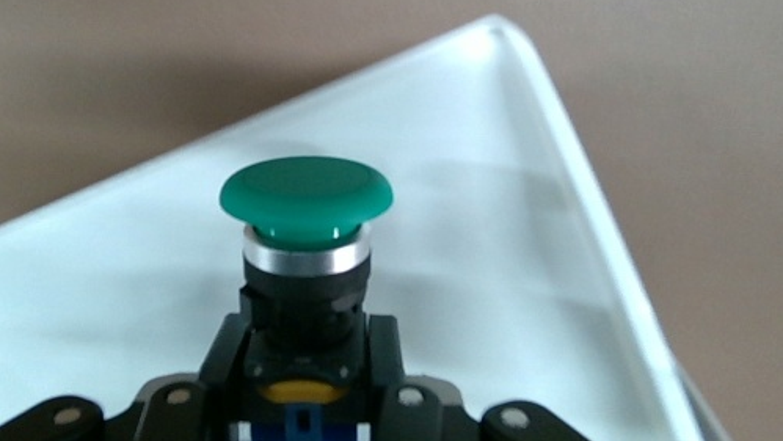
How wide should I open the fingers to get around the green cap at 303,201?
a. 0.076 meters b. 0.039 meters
b

